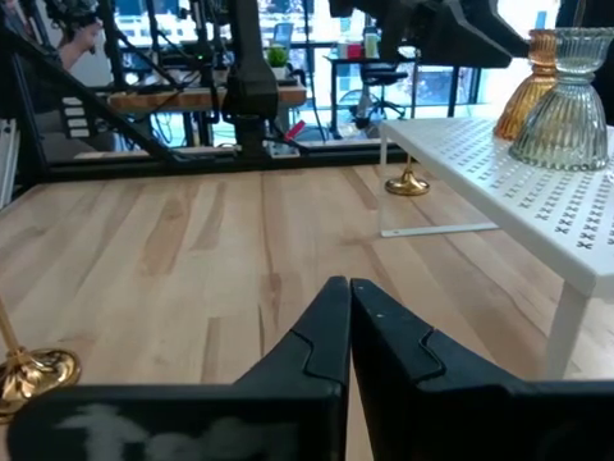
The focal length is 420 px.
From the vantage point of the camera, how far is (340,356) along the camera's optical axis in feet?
0.216

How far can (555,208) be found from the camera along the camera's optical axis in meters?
0.226

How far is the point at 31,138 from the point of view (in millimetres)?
675

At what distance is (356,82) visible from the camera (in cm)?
421.9

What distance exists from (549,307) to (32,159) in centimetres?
76.7

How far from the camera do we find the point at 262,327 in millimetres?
357

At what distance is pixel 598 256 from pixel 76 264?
18.67 inches

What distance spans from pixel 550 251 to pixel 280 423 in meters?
0.196

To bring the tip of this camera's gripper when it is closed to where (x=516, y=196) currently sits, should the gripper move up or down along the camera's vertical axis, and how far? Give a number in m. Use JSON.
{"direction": "up", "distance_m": 0.038}

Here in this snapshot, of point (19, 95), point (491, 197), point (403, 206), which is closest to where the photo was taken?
point (491, 197)

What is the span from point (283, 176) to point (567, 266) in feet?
1.880

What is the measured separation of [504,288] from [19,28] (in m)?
0.749

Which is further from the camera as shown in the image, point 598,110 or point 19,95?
point 19,95

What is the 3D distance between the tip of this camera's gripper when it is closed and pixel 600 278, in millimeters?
122

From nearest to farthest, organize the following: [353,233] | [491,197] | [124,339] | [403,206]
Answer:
1. [491,197]
2. [124,339]
3. [353,233]
4. [403,206]

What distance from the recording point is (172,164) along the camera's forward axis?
72.7cm

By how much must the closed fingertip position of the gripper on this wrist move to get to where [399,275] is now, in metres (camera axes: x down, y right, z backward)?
(0.028, 0.082, -0.315)

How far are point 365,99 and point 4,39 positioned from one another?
3.861 metres

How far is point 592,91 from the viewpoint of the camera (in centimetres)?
28.8

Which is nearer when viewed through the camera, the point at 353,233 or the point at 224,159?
the point at 353,233

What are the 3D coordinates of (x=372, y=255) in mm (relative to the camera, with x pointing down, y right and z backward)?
(28, 73, -461)

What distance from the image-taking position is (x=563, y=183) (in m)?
0.262

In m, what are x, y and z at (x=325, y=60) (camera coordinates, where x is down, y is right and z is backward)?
(-1.692, 0.188, -4.129)

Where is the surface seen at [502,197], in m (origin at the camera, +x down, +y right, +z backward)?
(-0.019, 0.115, -0.241)

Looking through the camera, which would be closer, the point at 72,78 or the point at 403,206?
the point at 403,206

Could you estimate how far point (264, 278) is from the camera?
0.426 meters

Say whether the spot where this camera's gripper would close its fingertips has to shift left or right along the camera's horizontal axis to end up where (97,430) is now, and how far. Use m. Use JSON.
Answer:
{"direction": "left", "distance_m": 0.031}
